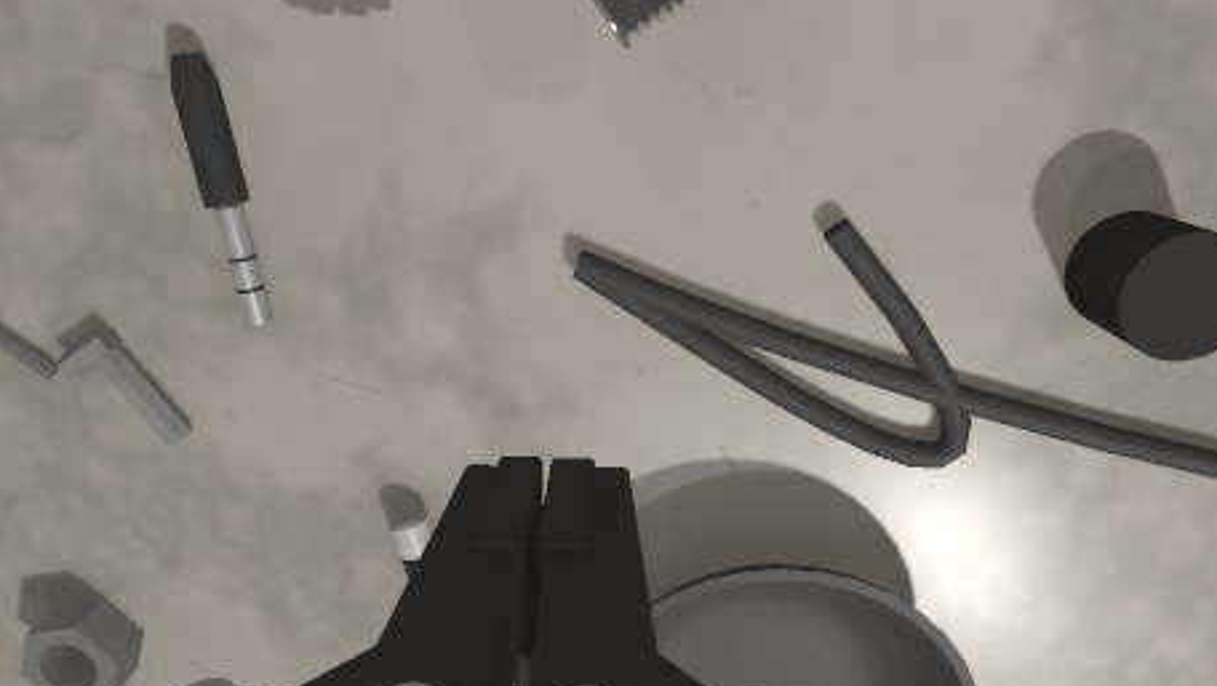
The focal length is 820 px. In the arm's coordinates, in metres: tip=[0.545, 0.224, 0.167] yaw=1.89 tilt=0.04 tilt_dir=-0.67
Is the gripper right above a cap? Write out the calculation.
Cap: pixel (1164, 284)
Going straight down, the gripper lands at: (592, 305)
Offset right in the picture ≈ 0.117 m
Offset up in the picture ≈ 0.015 m
Picture right, in the arm's axes = (cos(yaw), sin(yaw)) = (cos(1.89), sin(1.89)) = (-0.314, 0.949)
Picture up, in the arm's axes = (-sin(yaw), cos(yaw)) = (-0.949, -0.314)
Move = offset right × picture right + offset up × picture up = 0.117 × (-0.314, 0.949) + 0.015 × (-0.949, -0.314) = (-0.051, 0.106) m
Target = tip + move = (0.545, 0.224) + (-0.051, 0.106) = (0.494, 0.330) m
Distance to move = √((-0.051)² + 0.106²) = 0.118 m
Lined up (within 0.02 m)? 0.118 ≥ 0.02, so no
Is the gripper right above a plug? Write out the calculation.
Plug: pixel (220, 174)
Going straight down, the gripper lands at: (592, 305)
Offset right in the picture ≈ -0.084 m
Offset up in the picture ≈ 0.032 m
Picture right, in the arm's axes = (cos(yaw), sin(yaw)) = (cos(1.89), sin(1.89)) = (-0.314, 0.949)
Picture up, in the arm's axes = (-sin(yaw), cos(yaw)) = (-0.949, -0.314)
Move = offset right × picture right + offset up × picture up = -0.084 × (-0.314, 0.949) + 0.032 × (-0.949, -0.314) = (-0.004, -0.090) m
Target = tip + move = (0.545, 0.224) + (-0.004, -0.090) = (0.541, 0.134) m
Distance to move = √((-0.004)² + (-0.090)²) = 0.090 m
Lined up (within 0.02 m)? 0.090 ≥ 0.02, so no
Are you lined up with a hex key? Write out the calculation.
Hex key: pixel (124, 380)
Going straight down, the gripper lands at: (592, 305)
Offset right in the picture ≈ -0.117 m
Offset up in the picture ≈ -0.020 m
Picture right, in the arm's axes = (cos(yaw), sin(yaw)) = (cos(1.89), sin(1.89)) = (-0.314, 0.949)
Picture up, in the arm's axes = (-sin(yaw), cos(yaw)) = (-0.949, -0.314)
Move = offset right × picture right + offset up × picture up = -0.117 × (-0.314, 0.949) + (-0.020) × (-0.949, -0.314) = (0.056, -0.105) m
Target = tip + move = (0.545, 0.224) + (0.056, -0.105) = (0.601, 0.119) m
Distance to move = √(0.056² + (-0.105)²) = 0.119 m
Lined up (within 0.02 m)? 0.119 ≥ 0.02, so no
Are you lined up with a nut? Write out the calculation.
Nut: pixel (73, 668)
Going straight down, the gripper lands at: (592, 305)
Offset right in the picture ≈ -0.150 m
Offset up in the picture ≈ -0.110 m
Picture right, in the arm's axes = (cos(yaw), sin(yaw)) = (cos(1.89), sin(1.89)) = (-0.314, 0.949)
Picture up, in the arm's axes = (-sin(yaw), cos(yaw)) = (-0.949, -0.314)
Move = offset right × picture right + offset up × picture up = -0.150 × (-0.314, 0.949) + (-0.110) × (-0.949, -0.314) = (0.151, -0.108) m
Target = tip + move = (0.545, 0.224) + (0.151, -0.108) = (0.696, 0.116) m
Distance to move = √(0.151² + (-0.108)²) = 0.186 m
Lined up (within 0.02 m)? 0.186 ≥ 0.02, so no
